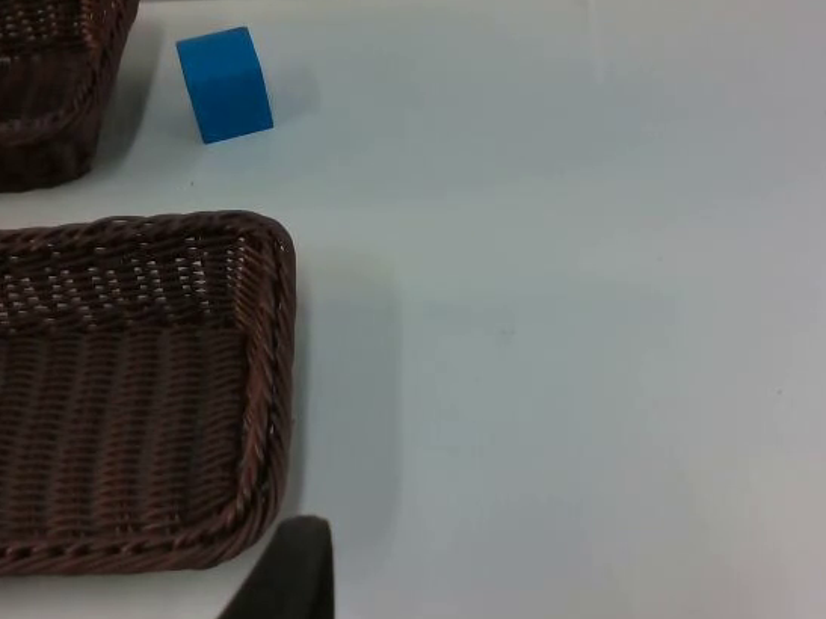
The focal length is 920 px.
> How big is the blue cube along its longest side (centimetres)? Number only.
6.6
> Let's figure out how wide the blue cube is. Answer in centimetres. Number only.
4.7
